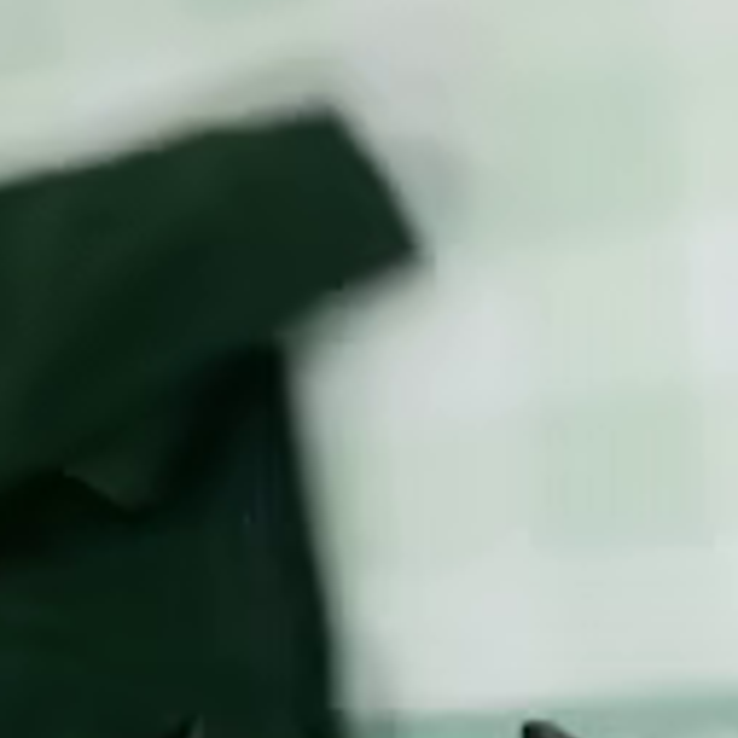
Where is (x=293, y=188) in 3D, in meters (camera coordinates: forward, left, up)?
(0.353, 0.020, 0.047)

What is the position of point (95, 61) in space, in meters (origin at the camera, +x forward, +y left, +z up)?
(0.381, 0.076, 0.085)

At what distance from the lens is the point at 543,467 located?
343 millimetres

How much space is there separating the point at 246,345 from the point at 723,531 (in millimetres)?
133

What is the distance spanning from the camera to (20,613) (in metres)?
0.389

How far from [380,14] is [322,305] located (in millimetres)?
75

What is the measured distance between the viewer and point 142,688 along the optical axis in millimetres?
380

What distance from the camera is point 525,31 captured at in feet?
1.094

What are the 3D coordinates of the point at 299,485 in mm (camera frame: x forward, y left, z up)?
(370, 19, -32)

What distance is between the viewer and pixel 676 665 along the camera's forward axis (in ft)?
1.099

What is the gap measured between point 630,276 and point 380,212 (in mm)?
66

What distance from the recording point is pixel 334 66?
13.92 inches

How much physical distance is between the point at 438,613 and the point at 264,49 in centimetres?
15.7

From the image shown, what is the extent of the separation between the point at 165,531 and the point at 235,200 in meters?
0.095

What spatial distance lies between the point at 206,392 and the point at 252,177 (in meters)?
0.060

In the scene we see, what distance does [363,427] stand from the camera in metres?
0.361

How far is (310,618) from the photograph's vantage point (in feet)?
1.222

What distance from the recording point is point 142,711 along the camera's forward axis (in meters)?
0.382
